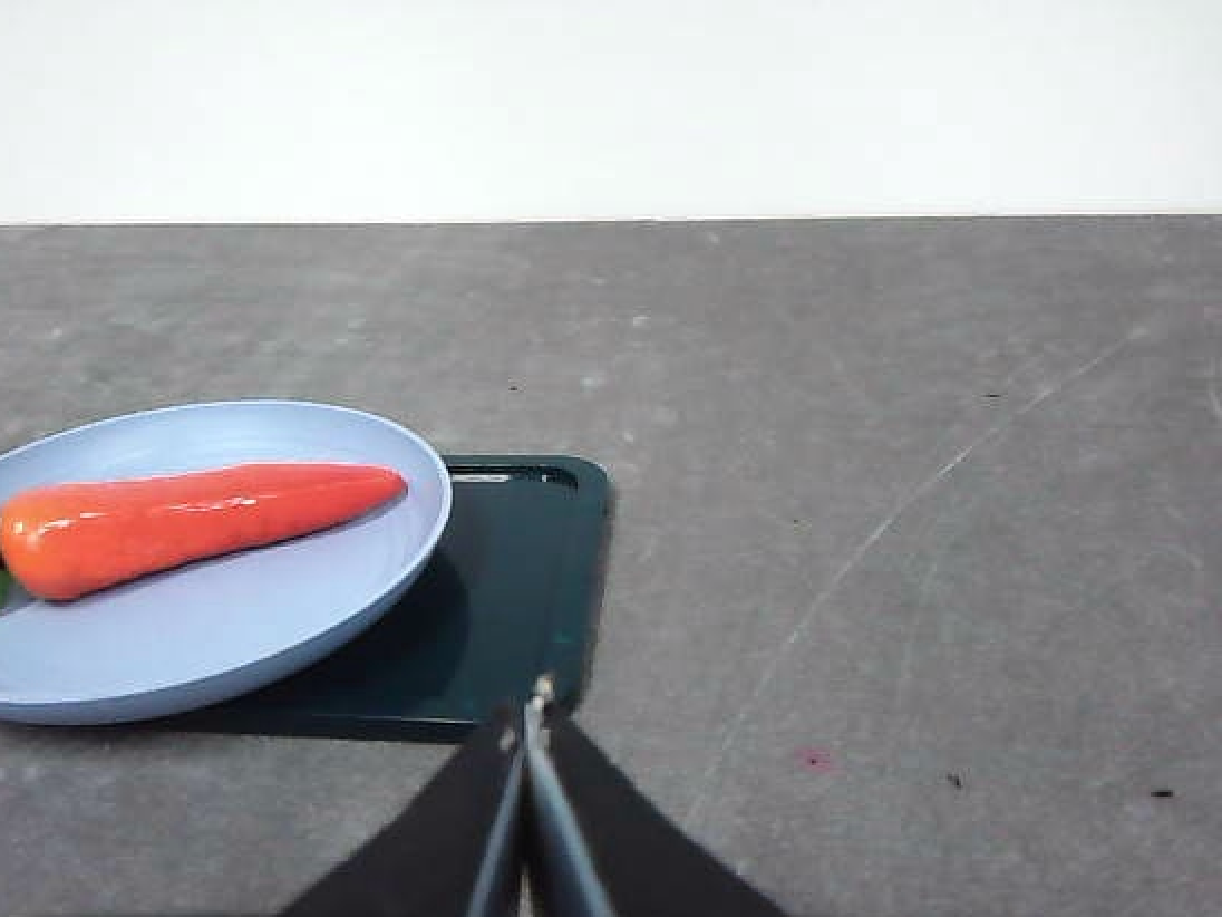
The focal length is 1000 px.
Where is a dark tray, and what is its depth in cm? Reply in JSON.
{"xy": [500, 612], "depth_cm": 34.7}
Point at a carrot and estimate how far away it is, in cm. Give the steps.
Position in the image: (74, 541)
Opposite edges: (0, 549), (374, 507)
Size in the image = √((374 − 0)² + (549 − 507)²) = 376 px
True size ≈ 12.7 cm
Distance from the camera = focal length × true size / size in the image = 1000 × 12.7 / 376 = 33.8 cm
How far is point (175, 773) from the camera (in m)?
0.30
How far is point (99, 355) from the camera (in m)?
0.58
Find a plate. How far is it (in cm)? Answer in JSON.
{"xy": [199, 634], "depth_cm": 33.6}
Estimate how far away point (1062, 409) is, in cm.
45.4
